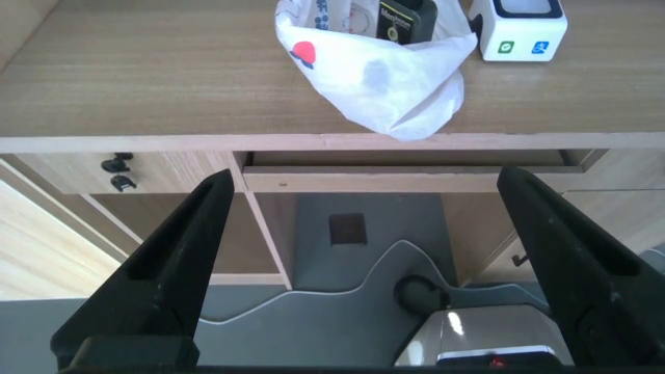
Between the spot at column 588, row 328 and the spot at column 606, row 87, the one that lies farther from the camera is the spot at column 606, row 87.
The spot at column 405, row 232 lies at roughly 112 cm from the camera.
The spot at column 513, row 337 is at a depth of 73 cm.
